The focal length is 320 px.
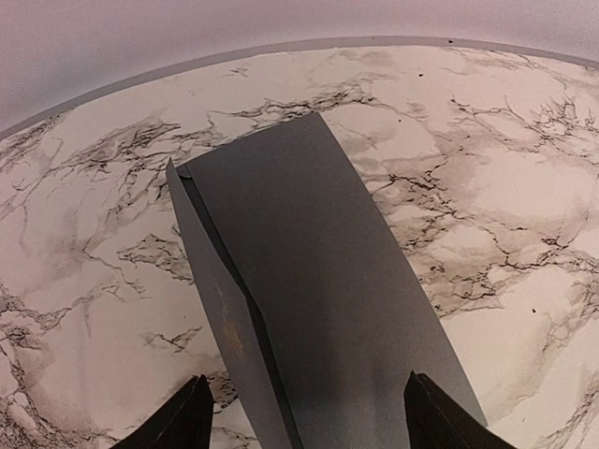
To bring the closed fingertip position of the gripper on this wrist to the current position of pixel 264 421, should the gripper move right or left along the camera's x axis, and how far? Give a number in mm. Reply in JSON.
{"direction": "left", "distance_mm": 21}

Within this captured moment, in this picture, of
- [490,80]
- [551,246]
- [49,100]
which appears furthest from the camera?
[49,100]

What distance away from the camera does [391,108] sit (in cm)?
20.6

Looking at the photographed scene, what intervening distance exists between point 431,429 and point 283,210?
0.446 feet

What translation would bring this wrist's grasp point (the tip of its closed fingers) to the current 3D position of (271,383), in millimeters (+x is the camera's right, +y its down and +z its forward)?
(-18, 22, 50)

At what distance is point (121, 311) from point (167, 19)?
23.8cm

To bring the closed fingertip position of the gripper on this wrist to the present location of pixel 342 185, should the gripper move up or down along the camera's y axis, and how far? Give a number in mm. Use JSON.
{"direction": "up", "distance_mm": 80}

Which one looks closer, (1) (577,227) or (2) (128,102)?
(1) (577,227)

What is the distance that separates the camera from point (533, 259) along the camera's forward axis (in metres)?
0.160

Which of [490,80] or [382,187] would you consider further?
[490,80]

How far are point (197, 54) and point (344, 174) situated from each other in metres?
0.185

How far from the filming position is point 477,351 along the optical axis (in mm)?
144

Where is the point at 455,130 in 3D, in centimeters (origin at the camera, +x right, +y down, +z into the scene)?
(10.5, -7.0, 19.7)

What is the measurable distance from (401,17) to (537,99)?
14.5 cm

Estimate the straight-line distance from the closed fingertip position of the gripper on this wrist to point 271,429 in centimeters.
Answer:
6.4

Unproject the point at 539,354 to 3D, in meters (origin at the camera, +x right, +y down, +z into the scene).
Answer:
(0.136, 0.071, 0.139)

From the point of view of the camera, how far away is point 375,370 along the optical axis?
0.473ft

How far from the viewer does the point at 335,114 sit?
0.205 metres

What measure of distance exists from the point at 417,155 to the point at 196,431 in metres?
0.188

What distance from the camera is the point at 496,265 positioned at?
161 millimetres

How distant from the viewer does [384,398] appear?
0.139 meters

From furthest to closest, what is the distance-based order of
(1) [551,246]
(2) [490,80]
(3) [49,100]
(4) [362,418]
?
(3) [49,100] → (2) [490,80] → (1) [551,246] → (4) [362,418]

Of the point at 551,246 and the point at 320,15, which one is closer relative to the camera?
the point at 551,246

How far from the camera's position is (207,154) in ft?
0.641

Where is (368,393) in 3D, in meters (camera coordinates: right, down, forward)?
(0.031, 0.080, 0.140)

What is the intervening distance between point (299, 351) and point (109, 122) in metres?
0.232

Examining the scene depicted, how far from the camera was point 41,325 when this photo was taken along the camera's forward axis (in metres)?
0.158
